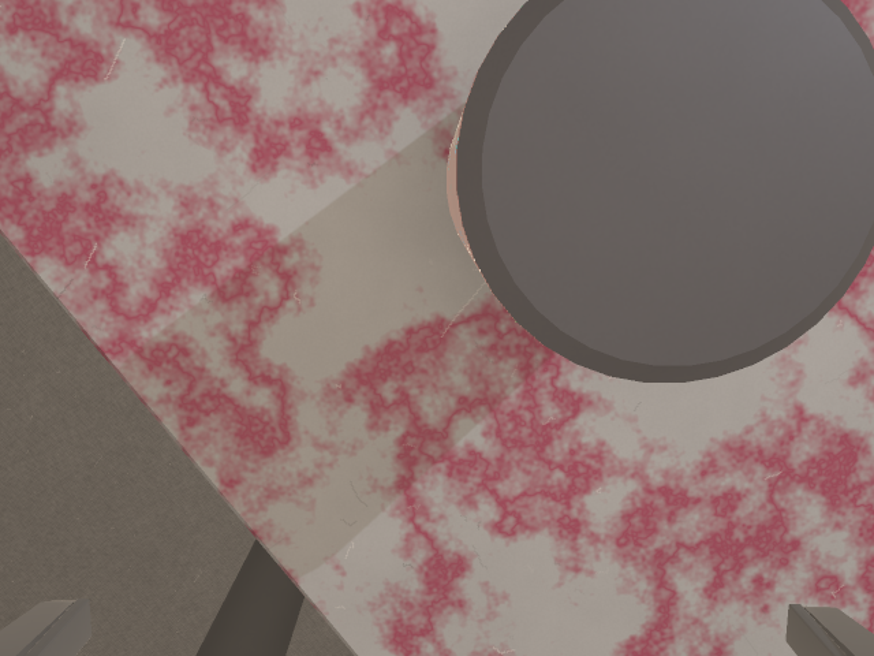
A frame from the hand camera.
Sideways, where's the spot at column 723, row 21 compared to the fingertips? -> 4.5 centimetres right
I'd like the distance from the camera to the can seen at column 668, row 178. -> approx. 12.5 centimetres
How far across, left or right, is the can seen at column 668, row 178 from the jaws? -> 3.7 centimetres right
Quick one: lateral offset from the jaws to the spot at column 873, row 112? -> 7.0 centimetres right
